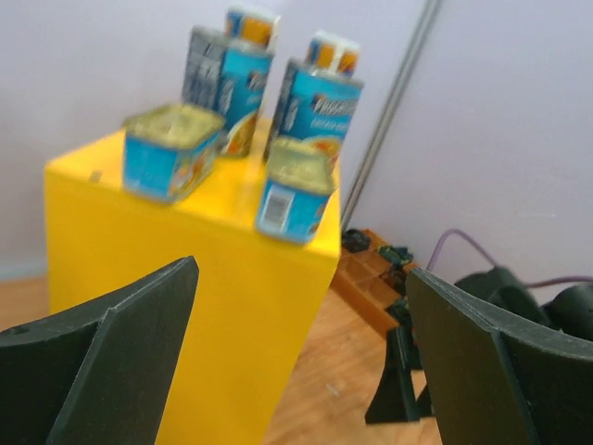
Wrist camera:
Which side would I find the soup can seen at x=170, y=150 on relative to my fingers, left or right?
Left
Tell me which way, left or right, the TCP should go for the blue-labelled can seen at x=227, y=69.
Left
how far do I still have to push forward to be even with the soup can seen at x=170, y=150
I need it in m.
Approximately 0.117m
Tell me how much farther the gripper must advance to line up with the blue-labelled can seen at x=227, y=69. I need it in m.
Approximately 0.244m
